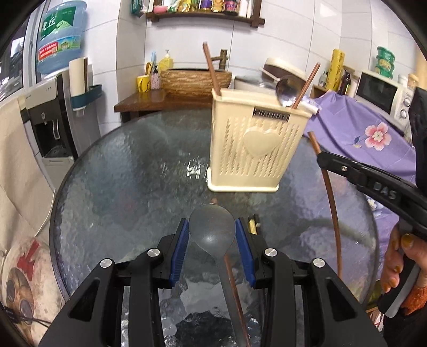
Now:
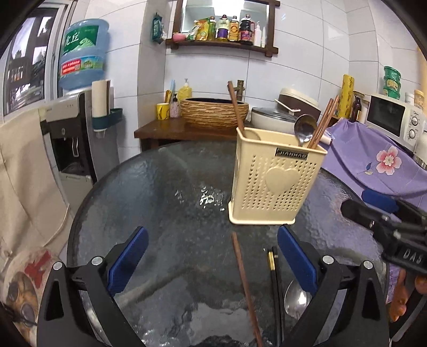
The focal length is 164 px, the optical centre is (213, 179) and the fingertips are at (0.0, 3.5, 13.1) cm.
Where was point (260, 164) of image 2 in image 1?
[236, 125]
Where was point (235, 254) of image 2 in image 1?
[214, 223]
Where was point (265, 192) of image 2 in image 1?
[244, 155]
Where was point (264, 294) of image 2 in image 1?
[246, 266]
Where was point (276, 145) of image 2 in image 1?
[253, 105]
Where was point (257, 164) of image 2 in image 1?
[233, 125]
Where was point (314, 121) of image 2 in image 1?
[297, 83]
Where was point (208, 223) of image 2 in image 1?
[186, 191]
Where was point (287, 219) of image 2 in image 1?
[269, 185]
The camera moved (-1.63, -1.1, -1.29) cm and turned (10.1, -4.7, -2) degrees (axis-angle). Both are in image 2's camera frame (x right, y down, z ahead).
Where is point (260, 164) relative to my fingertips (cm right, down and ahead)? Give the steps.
In image 1: (236, 125)
Lens distortion: small
Corrected for the turn = (236, 125) rotated by (-10.1, 4.7, 2) degrees = (250, 156)
Disparity in x = 250 - 260 = -10 px
Pixels from centre = 250 - 213 = 37 px
Depth = (focal length * move right - pixels from centre * move ahead) / disparity = (164 * (-1.63) - 37 * (-1.29)) / (-10) = (-267.32 - (-47.73)) / (-10) = -219.59 / (-10) = 22.0 cm
Right of the camera ≈ 6.5 cm
Down from the camera ≈ -2.0 cm
From the fingertips = (right, down, depth) - fingertips = (6.5, -2.0, 22.0) - (0.0, 3.5, 13.1) = (6.5, -5.5, 8.9) cm
Would closing now pinch that exact spot? no
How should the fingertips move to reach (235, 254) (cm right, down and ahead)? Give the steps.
In image 1: (214, 223)
Lens distortion: small
Corrected for the turn = (214, 223) rotated by (-10.1, 4.7, 2) degrees = (226, 256)
Disparity in x = 226 - 235 = -9 px, too small to triangulate
Depth by eye ≈ 23.4 cm
Right of the camera ≈ 3.4 cm
Down from the camera ≈ 11.6 cm
From the fingertips = (right, down, depth) - fingertips = (3.4, 11.6, 23.4) - (0.0, 3.5, 13.1) = (3.4, 8.1, 10.3) cm
Would closing now pinch that exact spot? no
